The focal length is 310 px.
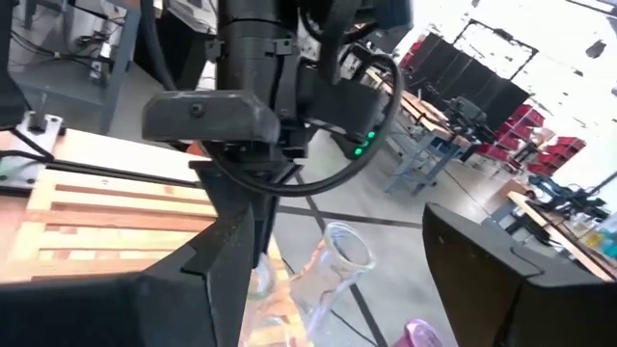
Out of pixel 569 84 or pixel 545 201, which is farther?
pixel 569 84

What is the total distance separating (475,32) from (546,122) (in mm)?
1808

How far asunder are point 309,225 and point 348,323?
69.8 centimetres

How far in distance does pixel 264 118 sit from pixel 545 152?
5.822 m

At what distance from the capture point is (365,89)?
21.2 cm

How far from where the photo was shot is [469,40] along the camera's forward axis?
13.807 ft

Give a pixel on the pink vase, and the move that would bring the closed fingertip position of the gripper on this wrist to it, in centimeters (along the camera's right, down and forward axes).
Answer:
(424, 332), offset (7.0, 9.1, 10.2)

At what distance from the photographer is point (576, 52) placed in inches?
165.58

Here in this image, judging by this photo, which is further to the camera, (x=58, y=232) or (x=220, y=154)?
(x=58, y=232)

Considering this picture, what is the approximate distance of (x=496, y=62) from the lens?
4149 mm

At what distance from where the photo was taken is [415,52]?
4168mm

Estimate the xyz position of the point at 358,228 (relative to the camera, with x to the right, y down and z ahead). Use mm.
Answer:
(412, 463, 2515)

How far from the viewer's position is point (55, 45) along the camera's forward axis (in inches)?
69.94

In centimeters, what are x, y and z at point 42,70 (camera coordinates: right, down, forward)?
(-134.6, -51.2, 157.8)

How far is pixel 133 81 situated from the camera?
2358 mm

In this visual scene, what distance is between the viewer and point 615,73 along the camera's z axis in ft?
13.503

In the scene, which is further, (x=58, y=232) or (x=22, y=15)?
(x=22, y=15)

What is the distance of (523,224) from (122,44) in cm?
326.4
